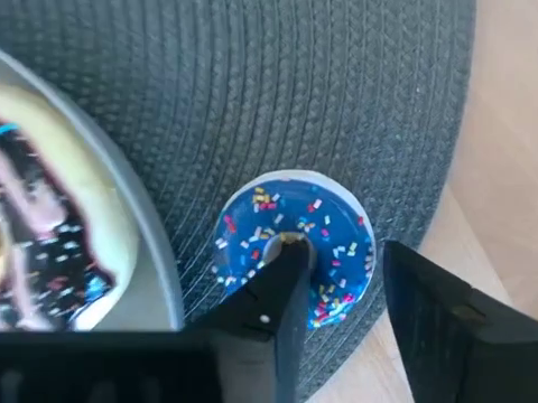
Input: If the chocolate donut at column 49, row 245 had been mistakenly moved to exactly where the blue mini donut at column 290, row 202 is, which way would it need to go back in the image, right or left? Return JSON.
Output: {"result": "left"}
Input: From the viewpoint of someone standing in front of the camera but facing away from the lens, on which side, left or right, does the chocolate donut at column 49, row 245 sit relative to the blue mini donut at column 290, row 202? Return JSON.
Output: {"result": "left"}
